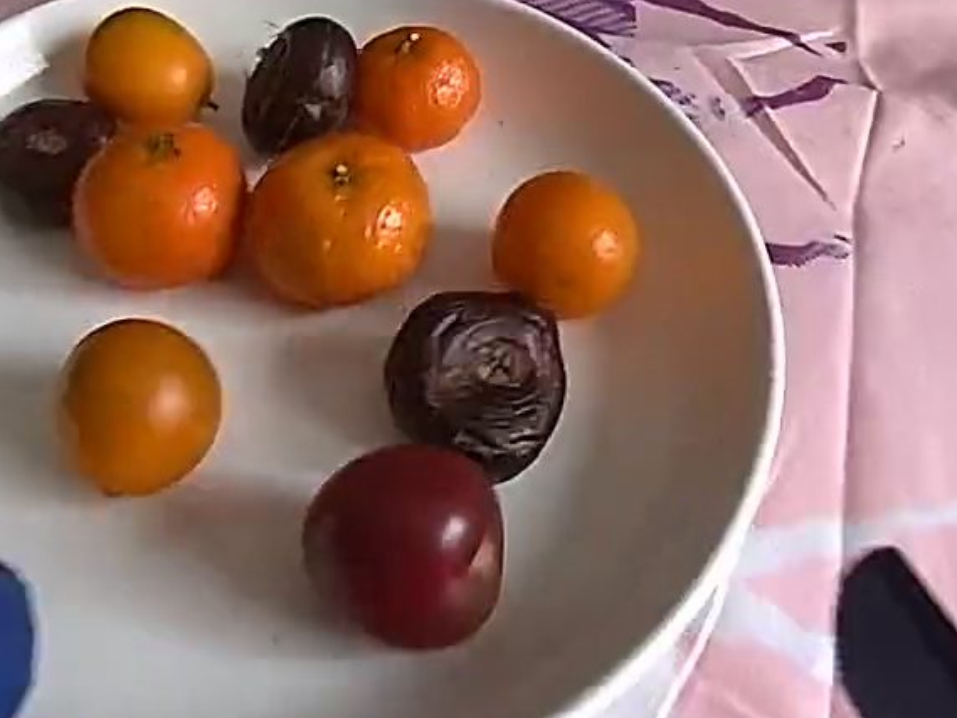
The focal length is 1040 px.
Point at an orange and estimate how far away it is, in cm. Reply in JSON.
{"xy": [338, 216], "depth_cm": 24.2}
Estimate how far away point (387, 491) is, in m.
0.188
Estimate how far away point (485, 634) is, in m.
0.203
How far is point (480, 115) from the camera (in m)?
0.302
